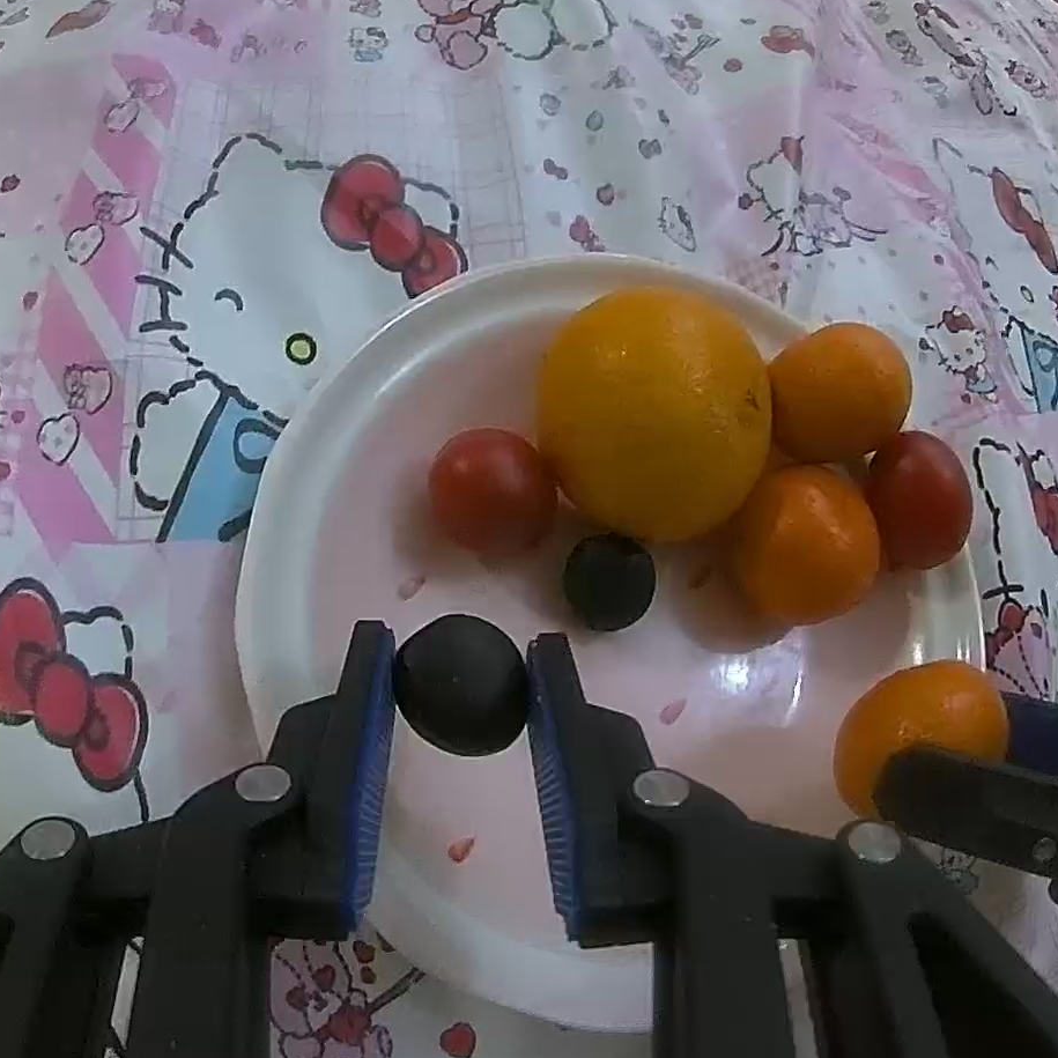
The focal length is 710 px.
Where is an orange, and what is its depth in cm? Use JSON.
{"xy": [653, 400], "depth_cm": 14.8}
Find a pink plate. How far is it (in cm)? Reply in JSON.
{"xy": [737, 708], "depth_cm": 17.1}
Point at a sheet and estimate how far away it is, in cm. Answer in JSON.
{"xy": [666, 24], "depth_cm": 28.1}
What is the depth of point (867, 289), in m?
0.225
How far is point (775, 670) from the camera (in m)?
0.176
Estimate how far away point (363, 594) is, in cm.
16.3
